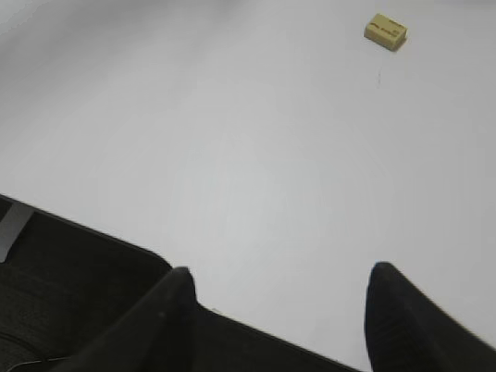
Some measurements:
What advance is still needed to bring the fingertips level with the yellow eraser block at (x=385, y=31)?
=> about 0.322 m
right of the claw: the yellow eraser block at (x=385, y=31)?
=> yes
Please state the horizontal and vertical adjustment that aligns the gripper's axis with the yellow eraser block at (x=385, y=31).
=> right: 0.095 m, then up: 0.047 m
